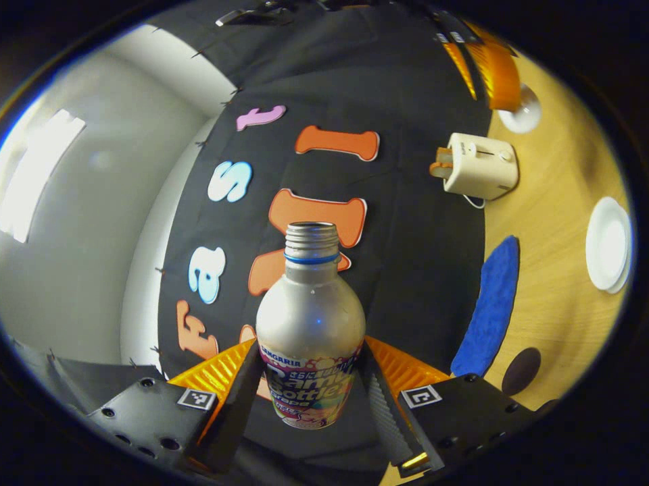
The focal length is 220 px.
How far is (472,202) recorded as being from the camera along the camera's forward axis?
1.725 ft

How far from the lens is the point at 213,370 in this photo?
8.7 centimetres

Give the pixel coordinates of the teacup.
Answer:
(610, 243)

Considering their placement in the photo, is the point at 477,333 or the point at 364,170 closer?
the point at 477,333

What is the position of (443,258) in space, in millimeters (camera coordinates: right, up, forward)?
(306, -42, 495)

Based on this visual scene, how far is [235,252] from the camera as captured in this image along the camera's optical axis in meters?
0.66

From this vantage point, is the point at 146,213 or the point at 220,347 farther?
the point at 146,213

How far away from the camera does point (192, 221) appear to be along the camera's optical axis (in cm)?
79.3

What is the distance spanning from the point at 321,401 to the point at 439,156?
0.56 meters

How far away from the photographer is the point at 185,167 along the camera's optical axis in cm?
215.2

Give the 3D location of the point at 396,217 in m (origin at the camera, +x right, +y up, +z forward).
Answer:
(0.197, 0.080, 0.563)

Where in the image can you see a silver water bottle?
(310, 317)

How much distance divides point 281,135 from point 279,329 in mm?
882

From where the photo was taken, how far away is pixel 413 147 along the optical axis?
0.60 meters

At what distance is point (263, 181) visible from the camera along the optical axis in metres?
0.73

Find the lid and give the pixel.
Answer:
(522, 113)

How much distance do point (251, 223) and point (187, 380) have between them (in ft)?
2.13

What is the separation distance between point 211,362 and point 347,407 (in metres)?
0.52

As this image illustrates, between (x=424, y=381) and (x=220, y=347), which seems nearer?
(x=424, y=381)

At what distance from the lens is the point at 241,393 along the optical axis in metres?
0.07
